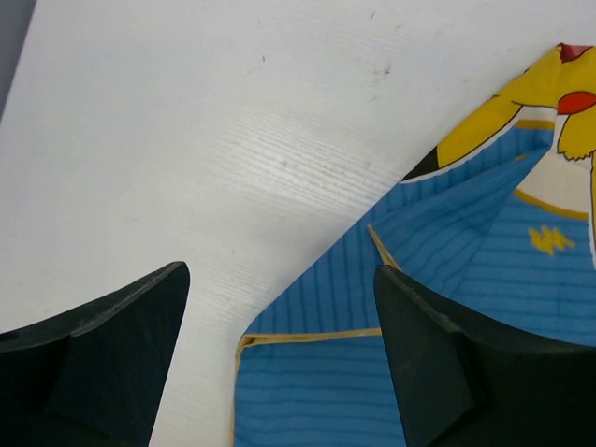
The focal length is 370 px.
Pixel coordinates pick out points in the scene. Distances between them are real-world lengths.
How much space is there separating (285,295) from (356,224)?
7.7 cm

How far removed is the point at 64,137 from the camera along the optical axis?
0.980 feet

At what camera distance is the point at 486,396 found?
6.3 cm

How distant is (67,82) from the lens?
0.298m

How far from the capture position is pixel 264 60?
11.23 inches

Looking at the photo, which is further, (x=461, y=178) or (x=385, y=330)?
(x=461, y=178)

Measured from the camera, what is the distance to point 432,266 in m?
0.276

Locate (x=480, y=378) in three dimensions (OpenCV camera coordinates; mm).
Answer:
(33, 28, 65)

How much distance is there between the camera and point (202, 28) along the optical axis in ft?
0.946

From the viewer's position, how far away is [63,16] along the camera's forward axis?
297 millimetres

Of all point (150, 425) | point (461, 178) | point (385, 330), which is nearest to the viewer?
point (150, 425)

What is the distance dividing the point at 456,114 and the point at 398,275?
0.195m

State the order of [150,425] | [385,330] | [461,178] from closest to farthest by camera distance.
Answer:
[150,425] < [385,330] < [461,178]

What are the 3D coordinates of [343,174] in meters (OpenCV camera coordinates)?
(0.035, -0.038, 0.283)

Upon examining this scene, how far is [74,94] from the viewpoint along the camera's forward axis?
0.976ft

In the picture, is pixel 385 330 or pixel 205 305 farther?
pixel 205 305

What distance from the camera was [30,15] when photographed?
11.92 inches

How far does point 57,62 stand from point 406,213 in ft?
1.008

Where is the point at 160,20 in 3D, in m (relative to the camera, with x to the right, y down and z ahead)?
(-0.110, -0.163, 0.291)

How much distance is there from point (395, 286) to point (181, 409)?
256 millimetres

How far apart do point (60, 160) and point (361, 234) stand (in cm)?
25.4

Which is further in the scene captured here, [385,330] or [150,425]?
[385,330]

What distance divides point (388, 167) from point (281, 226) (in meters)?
0.094
